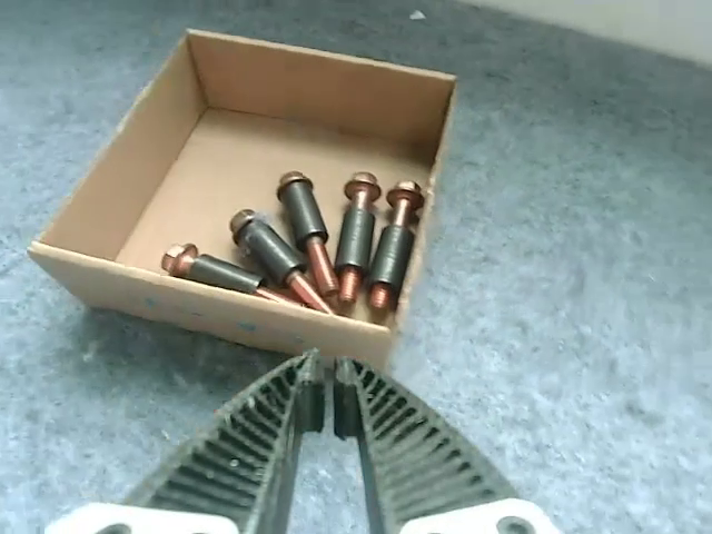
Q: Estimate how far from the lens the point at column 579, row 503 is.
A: around 205 mm
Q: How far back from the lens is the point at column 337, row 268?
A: around 244 mm
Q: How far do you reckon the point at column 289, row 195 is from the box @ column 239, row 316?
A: around 83 mm
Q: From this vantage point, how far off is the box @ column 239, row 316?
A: around 204 mm
